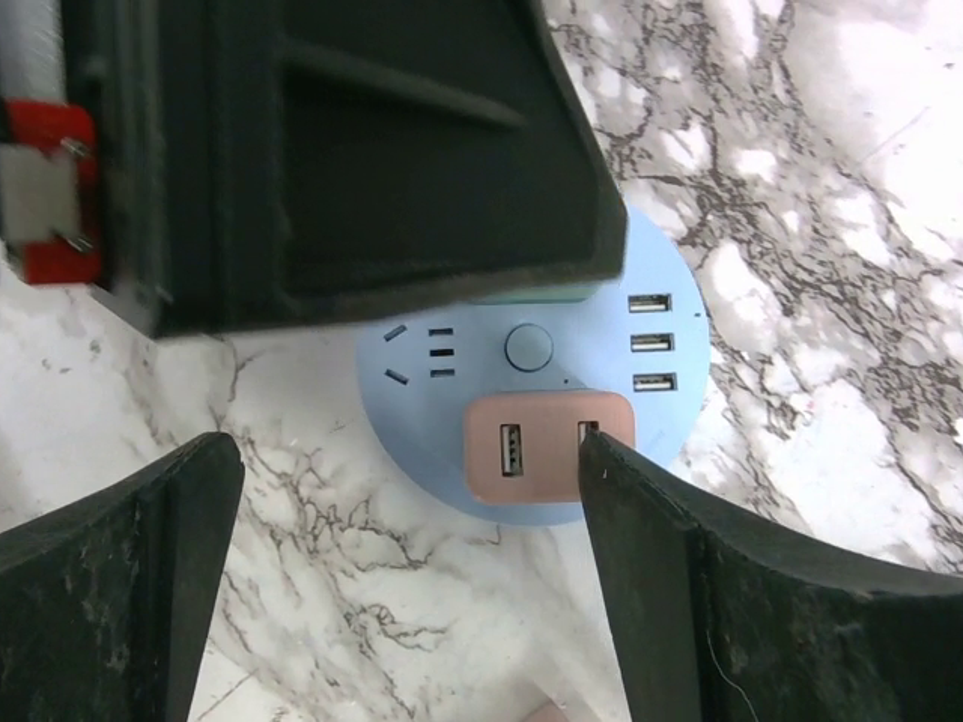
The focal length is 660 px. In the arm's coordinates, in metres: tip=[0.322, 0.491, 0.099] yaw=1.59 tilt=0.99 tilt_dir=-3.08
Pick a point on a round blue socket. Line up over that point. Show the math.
Round blue socket: pixel (455, 354)
Spot straight below the gripper: (430, 445)
Error right in the picture: about 0.010 m
Error up in the picture: about 0.027 m
Picture right, in the arm's axes = (cos(yaw), sin(yaw)) = (cos(1.59), sin(1.59)) = (-0.019, 1.000)
Picture up, in the arm's axes = (-sin(yaw), cos(yaw)) = (-1.000, -0.019)
Move = error right * picture right + error up * picture up = 0.010 * (-0.019, 1.000) + 0.027 * (-1.000, -0.019) = (-0.027, 0.009) m
Goal = tip + move = (0.322, 0.491) + (-0.027, 0.009) = (0.295, 0.500) m
Distance to move = sqrt((-0.027)^2 + 0.009^2) = 0.028 m
Already lined up (within 0.02 m)? 0.028 >= 0.02, so no
